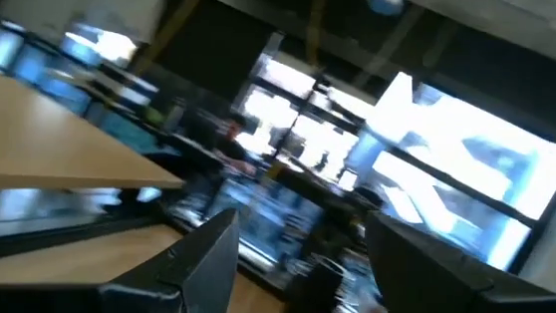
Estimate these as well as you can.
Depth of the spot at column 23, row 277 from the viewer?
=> 38cm.
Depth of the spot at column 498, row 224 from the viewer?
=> 258cm.
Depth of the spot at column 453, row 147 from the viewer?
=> 268cm.
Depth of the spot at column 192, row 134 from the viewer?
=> 251cm.
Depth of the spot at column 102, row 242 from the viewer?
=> 56cm.
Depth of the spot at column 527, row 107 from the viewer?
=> 256cm.
